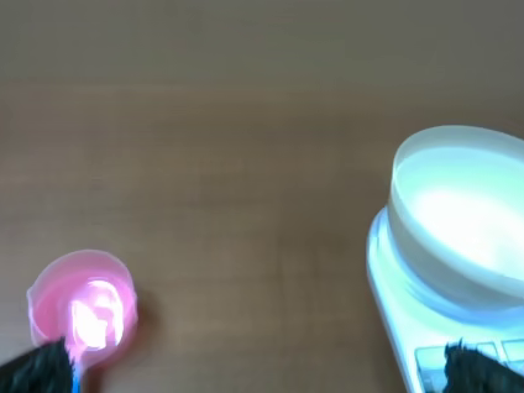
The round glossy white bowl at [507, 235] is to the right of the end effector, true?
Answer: Yes
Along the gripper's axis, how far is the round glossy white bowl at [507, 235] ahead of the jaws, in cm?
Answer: 25.2cm
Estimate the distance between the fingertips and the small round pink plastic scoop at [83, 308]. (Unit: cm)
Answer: 26.4cm
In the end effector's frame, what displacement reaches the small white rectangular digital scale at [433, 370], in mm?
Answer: Right by 123mm, down by 155mm and forward by 146mm
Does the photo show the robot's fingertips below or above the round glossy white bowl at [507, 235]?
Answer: Below
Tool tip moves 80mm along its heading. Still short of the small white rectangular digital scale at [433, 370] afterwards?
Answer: Yes
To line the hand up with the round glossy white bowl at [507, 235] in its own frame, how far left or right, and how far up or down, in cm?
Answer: Right by 22.0cm and down by 9.8cm
